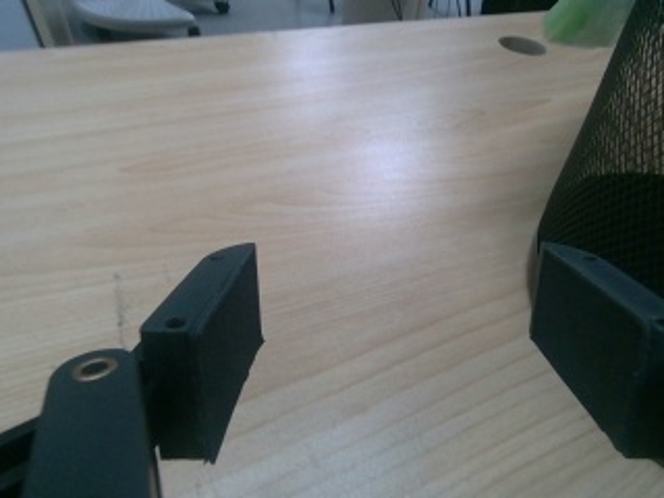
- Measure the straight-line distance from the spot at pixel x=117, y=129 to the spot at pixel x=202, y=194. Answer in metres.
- 0.084 metres.
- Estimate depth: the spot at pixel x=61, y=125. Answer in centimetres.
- 27.9 centimetres.
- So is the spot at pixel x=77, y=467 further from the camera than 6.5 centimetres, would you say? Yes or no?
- No.
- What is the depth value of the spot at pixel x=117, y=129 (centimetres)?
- 28.0 centimetres.
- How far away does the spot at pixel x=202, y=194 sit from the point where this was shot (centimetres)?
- 24.5 centimetres.
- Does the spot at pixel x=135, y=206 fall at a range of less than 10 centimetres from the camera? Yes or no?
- No.
